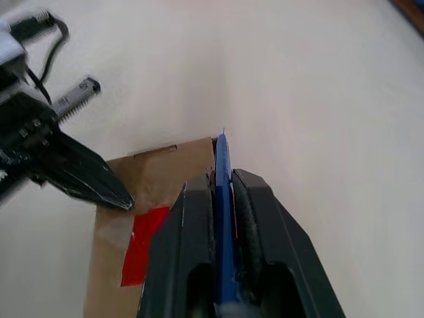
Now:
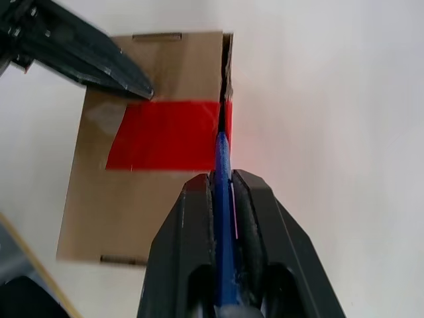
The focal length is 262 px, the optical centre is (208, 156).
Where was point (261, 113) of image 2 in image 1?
hidden
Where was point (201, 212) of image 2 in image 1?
on the gripper
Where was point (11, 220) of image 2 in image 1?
out of view
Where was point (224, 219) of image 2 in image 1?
on the gripper
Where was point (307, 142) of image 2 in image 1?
hidden
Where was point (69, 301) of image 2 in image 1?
out of view
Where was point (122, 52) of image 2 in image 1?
[124, 168]
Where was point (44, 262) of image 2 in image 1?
out of view
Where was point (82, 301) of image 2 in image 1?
out of view
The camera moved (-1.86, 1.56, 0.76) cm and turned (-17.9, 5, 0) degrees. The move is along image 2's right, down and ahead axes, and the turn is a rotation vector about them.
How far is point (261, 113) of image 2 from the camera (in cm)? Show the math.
Match in image 1: hidden, so can't triangulate
Depth ≈ 21.4 cm
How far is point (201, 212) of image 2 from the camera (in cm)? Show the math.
Match in image 1: it moves with the camera, so can't triangulate
Depth ≈ 6.8 cm
